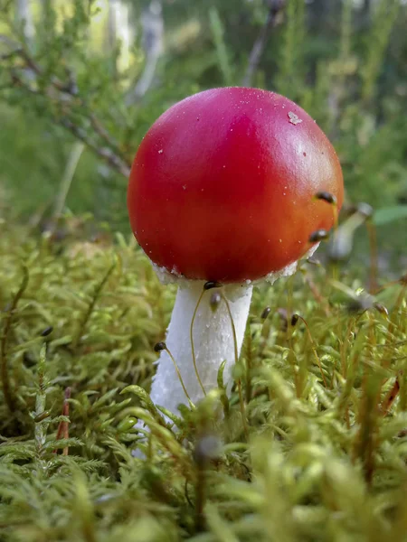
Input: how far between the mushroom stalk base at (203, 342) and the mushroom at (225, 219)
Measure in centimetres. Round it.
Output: 3 centimetres
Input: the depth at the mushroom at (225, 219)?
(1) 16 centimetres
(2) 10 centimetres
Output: (2) 10 centimetres
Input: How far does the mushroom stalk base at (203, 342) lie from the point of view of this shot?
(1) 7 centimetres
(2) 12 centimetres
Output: (2) 12 centimetres
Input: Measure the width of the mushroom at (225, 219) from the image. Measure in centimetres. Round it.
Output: 3 centimetres
